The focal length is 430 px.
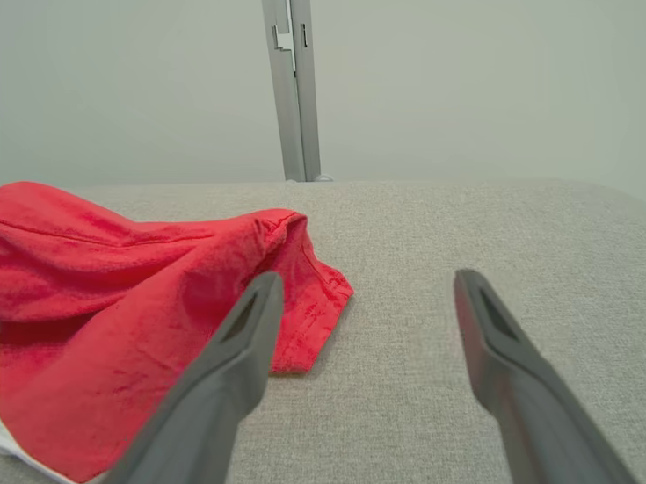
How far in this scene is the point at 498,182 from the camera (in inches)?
18.71

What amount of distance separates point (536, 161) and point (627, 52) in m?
0.212

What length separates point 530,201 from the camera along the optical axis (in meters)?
0.423

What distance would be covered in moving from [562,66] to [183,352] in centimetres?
72.9

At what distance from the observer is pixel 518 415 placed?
67 millimetres

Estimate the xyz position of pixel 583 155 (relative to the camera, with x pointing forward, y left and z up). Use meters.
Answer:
(0.742, -0.466, 0.156)

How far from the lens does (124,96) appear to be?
75.2cm

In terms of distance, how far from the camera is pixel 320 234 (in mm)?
372

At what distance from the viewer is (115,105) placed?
0.762 metres

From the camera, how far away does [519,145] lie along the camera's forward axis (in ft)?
2.442

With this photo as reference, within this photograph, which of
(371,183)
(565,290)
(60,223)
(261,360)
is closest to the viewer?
(261,360)

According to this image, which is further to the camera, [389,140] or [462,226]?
[389,140]

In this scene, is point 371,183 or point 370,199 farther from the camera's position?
point 371,183

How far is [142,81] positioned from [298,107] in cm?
25.8

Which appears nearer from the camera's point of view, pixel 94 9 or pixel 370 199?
pixel 370 199

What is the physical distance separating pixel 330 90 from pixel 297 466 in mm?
638

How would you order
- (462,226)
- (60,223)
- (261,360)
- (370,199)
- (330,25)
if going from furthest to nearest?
(330,25), (370,199), (462,226), (60,223), (261,360)

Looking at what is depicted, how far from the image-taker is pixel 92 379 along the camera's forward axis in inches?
7.91

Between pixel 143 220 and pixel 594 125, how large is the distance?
72.3 cm

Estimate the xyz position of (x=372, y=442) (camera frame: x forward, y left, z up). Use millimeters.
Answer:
(210, -25, -99)

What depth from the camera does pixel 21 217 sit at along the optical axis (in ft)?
0.838

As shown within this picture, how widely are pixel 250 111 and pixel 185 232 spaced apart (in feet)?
1.768

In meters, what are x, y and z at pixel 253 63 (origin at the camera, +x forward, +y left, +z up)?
(0.708, 0.108, 0.286)
